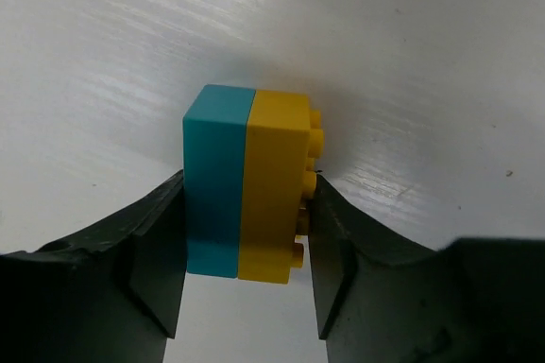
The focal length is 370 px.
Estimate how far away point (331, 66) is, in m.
0.132
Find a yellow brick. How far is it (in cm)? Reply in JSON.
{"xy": [281, 143], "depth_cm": 11.3}
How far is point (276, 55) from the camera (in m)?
0.132
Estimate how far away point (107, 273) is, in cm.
6.7
